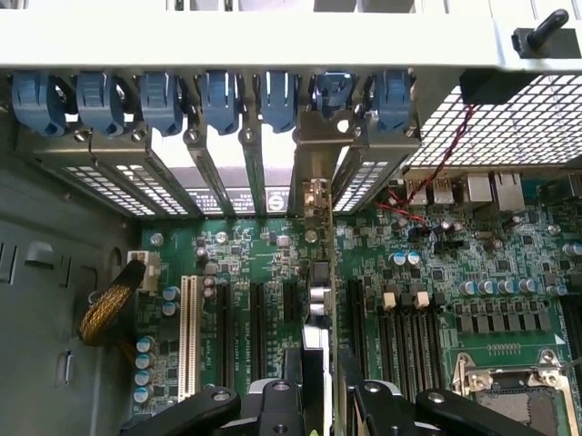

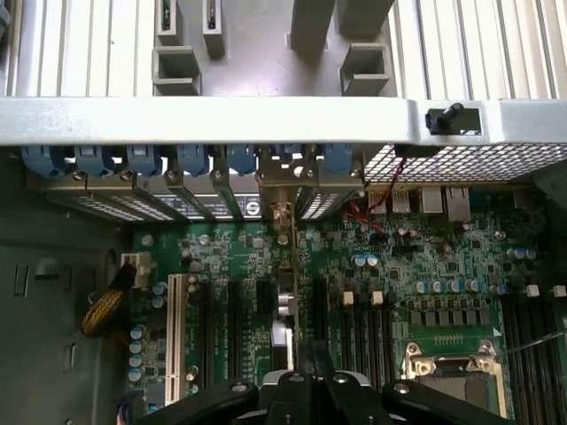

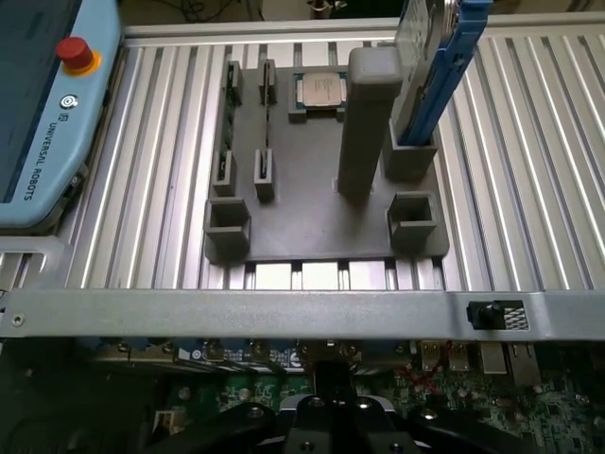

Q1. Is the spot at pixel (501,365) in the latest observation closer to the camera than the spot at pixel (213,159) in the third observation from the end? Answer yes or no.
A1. no

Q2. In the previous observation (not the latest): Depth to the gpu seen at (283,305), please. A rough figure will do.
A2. 7 in

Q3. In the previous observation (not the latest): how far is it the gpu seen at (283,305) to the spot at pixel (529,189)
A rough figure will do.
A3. 8 in

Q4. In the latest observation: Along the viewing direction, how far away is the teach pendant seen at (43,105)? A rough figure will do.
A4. 14 in

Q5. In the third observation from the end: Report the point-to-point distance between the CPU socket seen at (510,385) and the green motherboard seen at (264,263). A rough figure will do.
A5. 7 in

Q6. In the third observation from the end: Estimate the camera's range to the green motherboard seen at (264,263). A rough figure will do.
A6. 9 in

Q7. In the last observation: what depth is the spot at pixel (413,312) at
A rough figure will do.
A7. 5 in

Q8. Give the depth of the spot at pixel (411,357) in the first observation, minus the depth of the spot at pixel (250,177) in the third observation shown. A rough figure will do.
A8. -5 in

